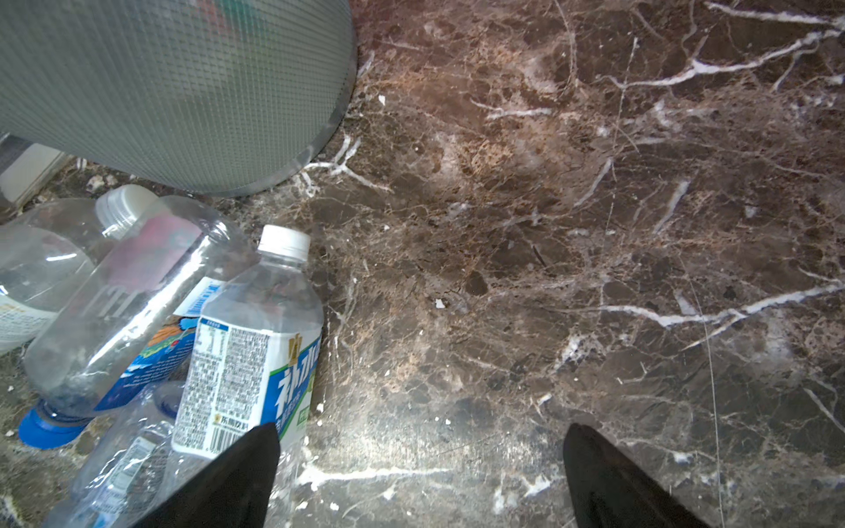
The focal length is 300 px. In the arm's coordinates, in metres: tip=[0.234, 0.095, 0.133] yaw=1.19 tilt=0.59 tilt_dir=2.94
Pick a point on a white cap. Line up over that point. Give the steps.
White cap: at (286, 243)
Going straight down, the gripper lands at: (436, 367)
Error right in the image ≈ -0.091 m
Error up in the image ≈ 0.079 m
Image right, in the arm's axes = (cos(yaw), sin(yaw)) = (cos(1.19), sin(1.19)) = (0.372, 0.928)
Image up, in the arm's axes = (-sin(yaw), cos(yaw)) = (-0.928, 0.372)
Move = error right · image right + error up · image up = -0.091 · (0.372, 0.928) + 0.079 · (-0.928, 0.372) = (-0.107, -0.055) m
New position = tip + move = (0.234, 0.095) + (-0.107, -0.055) = (0.127, 0.040) m
Distance to move = √((-0.107)² + (-0.055)²) = 0.120 m
Lined up already (within 0.02 m)? 0.120 ≥ 0.02, so no
